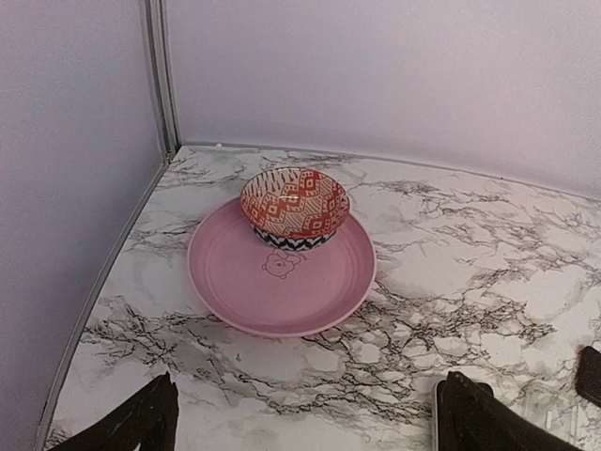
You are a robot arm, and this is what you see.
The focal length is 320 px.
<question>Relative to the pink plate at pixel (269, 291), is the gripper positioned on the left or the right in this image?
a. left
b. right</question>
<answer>b</answer>
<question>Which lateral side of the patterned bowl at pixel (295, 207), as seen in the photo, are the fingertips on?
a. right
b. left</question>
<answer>a</answer>
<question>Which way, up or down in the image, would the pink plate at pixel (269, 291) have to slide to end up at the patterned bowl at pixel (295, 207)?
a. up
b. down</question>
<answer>a</answer>
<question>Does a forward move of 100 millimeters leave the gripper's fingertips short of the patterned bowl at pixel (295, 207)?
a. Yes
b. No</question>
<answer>a</answer>
